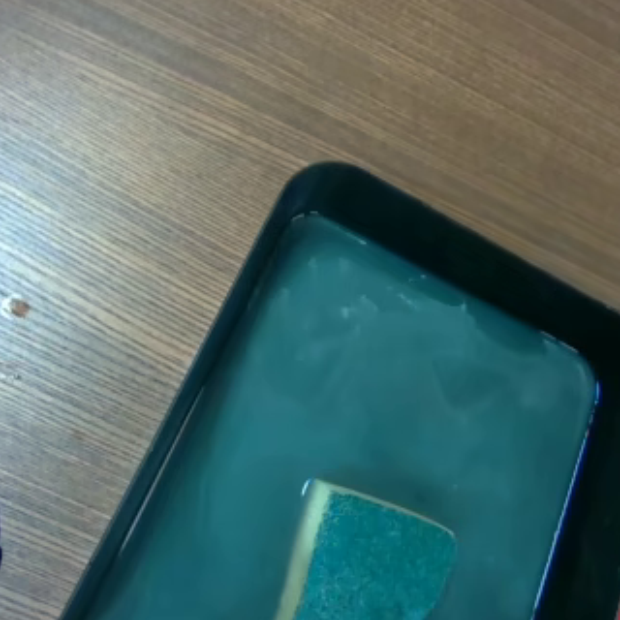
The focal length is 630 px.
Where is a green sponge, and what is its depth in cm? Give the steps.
Position in the image: (374, 553)
Edges: (293, 550), (442, 588)
Size in pixels = sqrt((442 - 293)^2 + (588 - 550)^2) = 154 px
Real size: about 5.7 cm
Distance from the camera = focal length * real size / size in pixels = 630 * 5.7 / 154 = 23.3 cm
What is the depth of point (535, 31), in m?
0.353
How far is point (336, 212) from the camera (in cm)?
28.2
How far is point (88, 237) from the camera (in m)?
0.265
